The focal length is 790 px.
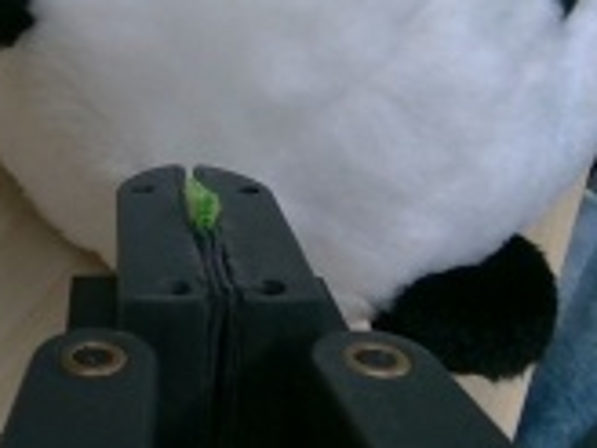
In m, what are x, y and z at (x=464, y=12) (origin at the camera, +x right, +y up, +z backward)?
(0.022, 0.029, -0.114)

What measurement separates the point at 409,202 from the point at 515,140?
0.75 inches

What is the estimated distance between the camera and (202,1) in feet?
0.346

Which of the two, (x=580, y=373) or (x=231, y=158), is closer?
(x=231, y=158)

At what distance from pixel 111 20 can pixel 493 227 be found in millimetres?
66

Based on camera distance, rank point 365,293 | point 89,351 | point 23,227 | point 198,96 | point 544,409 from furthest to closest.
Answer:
1. point 544,409
2. point 23,227
3. point 365,293
4. point 198,96
5. point 89,351

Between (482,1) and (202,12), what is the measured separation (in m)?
0.038

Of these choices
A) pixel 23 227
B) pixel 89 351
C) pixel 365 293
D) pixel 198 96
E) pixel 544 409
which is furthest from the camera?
pixel 544 409

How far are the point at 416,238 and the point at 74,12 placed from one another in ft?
0.188

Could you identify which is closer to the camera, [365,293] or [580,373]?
[365,293]

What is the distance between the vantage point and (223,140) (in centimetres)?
10.3

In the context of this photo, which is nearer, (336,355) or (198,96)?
(336,355)

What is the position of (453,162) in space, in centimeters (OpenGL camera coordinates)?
(2.2, 0.9, -12.5)

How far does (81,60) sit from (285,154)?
3.4cm

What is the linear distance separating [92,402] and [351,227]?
0.056m

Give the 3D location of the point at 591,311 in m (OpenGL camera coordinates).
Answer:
(0.107, -0.033, -0.332)

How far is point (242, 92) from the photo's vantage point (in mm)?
105

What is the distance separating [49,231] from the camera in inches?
6.31

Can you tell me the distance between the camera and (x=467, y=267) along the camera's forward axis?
0.127m

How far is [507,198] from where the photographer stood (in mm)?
132

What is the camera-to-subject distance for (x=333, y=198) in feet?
0.358

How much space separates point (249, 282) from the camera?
80mm

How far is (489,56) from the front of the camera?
4.64 inches
